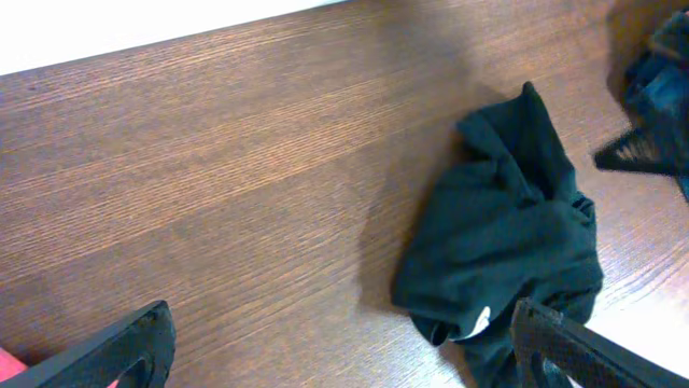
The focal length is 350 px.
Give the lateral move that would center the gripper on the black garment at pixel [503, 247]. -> 13.1 cm to the right.
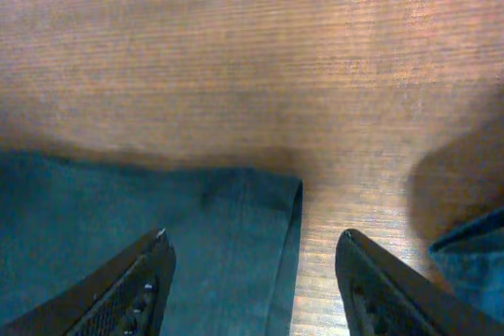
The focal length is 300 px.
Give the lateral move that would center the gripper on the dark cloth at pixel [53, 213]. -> 10.4 cm to the left.
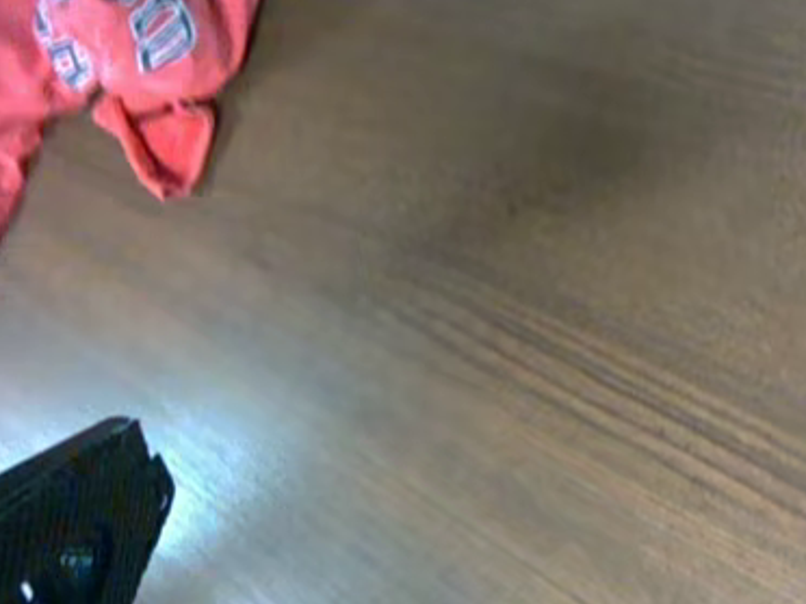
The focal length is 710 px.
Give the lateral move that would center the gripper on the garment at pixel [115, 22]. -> 21.1 cm to the left.
